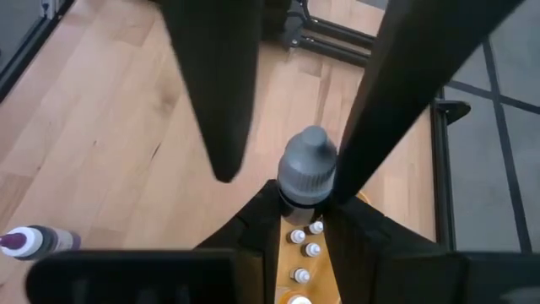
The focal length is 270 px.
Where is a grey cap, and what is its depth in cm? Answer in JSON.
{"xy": [306, 169], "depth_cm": 8.1}
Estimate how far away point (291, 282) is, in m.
0.385
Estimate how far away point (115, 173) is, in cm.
39.4
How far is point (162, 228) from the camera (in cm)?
38.0
